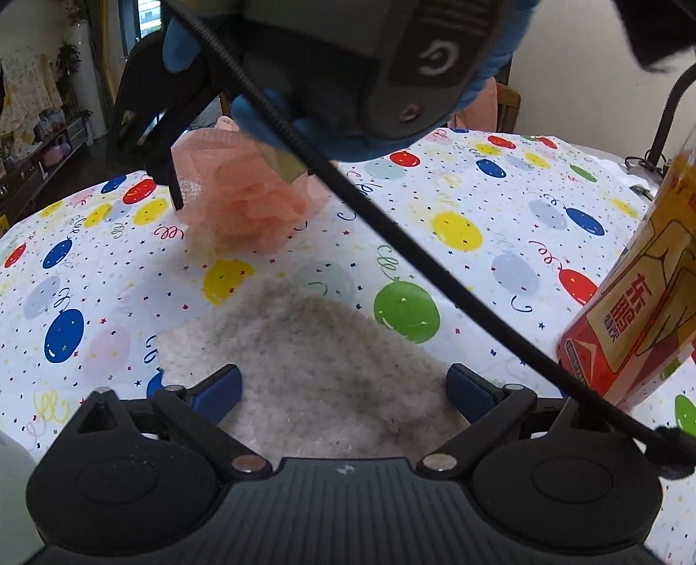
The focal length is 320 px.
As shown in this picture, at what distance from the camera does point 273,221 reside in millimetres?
225

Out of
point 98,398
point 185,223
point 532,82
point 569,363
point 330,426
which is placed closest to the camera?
point 98,398

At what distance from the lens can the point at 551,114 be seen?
0.738m

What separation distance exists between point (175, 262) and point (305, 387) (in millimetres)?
155

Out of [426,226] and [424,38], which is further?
[426,226]

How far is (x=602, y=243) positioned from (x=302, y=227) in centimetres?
30.2

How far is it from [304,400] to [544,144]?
21.96 inches

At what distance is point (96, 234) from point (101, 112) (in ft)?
14.818

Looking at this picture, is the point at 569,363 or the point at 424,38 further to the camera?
the point at 569,363

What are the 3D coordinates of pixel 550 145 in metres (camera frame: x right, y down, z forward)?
(0.361, -0.252, 0.446)

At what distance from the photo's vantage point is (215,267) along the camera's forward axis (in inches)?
8.77

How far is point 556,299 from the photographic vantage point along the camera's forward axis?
0.204m

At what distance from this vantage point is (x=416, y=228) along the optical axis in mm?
256

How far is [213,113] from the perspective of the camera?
1.856m

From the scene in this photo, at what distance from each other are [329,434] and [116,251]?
24.5 cm

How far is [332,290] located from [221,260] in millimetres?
88

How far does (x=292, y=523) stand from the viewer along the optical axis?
0.144ft

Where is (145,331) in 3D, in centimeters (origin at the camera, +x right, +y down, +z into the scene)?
(-12.8, 2.7, 18.1)

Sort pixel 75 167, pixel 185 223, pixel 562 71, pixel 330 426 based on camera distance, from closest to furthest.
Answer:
pixel 330 426, pixel 185 223, pixel 562 71, pixel 75 167

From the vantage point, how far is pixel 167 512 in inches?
1.62

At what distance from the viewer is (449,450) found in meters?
0.065

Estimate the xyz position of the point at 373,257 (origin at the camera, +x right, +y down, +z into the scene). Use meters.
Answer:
(0.021, -0.023, 0.230)
